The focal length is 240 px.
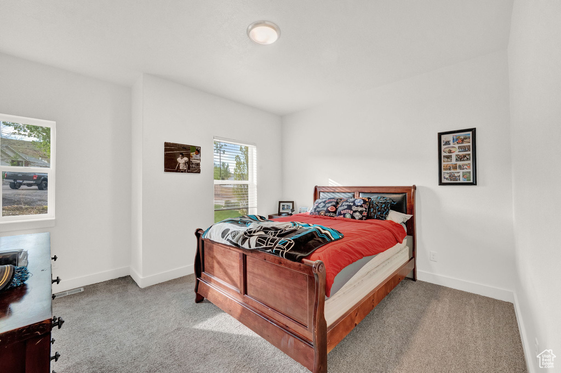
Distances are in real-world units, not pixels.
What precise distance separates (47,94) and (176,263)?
255cm

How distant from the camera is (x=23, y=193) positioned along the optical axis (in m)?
2.76

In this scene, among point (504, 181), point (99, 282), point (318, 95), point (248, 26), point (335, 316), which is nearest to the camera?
point (335, 316)

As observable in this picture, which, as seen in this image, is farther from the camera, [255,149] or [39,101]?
[255,149]

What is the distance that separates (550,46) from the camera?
3.46 feet

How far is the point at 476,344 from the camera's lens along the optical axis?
6.25ft

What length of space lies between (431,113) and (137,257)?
13.9 feet

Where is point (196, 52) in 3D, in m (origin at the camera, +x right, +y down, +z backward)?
(-0.91, -1.45, -2.63)

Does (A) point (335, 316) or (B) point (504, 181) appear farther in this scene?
(B) point (504, 181)

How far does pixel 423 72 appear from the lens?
312 centimetres

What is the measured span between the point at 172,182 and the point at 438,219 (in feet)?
11.5

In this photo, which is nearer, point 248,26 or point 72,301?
point 248,26

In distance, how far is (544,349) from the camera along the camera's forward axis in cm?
124

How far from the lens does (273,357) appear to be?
179 cm

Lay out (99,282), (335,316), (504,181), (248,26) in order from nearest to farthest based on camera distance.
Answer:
(335,316) < (248,26) < (504,181) < (99,282)

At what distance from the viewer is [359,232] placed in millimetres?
2346

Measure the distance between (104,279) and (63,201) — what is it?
1132 mm

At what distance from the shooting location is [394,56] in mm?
2730

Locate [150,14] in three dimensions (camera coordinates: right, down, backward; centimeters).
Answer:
(-110, -146, -206)

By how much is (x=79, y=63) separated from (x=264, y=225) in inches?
113

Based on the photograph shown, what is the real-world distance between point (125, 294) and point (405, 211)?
359 centimetres

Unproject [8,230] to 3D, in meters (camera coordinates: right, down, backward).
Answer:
(-2.93, 0.48, -2.62)

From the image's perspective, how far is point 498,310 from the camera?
94.7 inches
